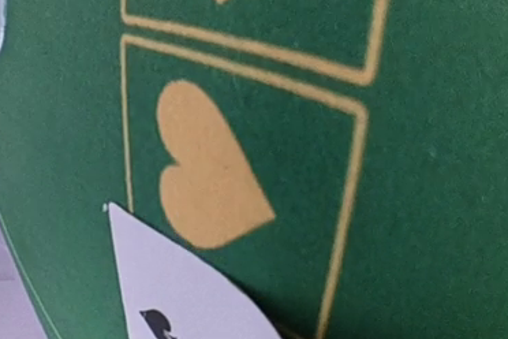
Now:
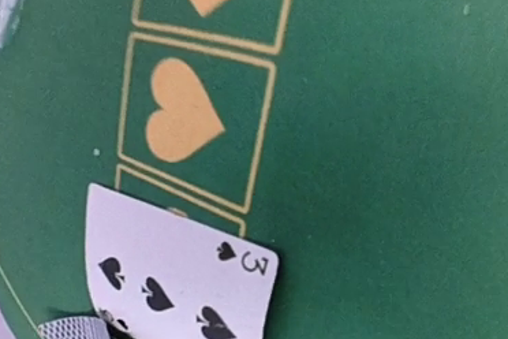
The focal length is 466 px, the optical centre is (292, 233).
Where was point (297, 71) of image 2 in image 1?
[413, 128]
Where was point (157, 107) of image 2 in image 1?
[170, 158]
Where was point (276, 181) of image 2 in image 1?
[369, 321]
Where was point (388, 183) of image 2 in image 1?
out of view
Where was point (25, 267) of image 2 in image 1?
[61, 310]
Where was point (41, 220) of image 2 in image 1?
[66, 268]
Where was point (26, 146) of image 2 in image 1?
[38, 178]
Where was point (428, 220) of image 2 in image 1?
out of view
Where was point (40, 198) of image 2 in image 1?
[60, 244]
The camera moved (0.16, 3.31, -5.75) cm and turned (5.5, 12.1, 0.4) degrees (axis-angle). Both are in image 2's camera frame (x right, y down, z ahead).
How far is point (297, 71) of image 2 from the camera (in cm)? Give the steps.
Match in image 1: (413, 128)
Lens distortion: too large to triangulate
Estimated depth ≈ 11.1 cm
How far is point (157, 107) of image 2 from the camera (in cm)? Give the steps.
Match in image 1: (170, 158)
Lens distortion: too large to triangulate
Estimated depth ≈ 13.6 cm
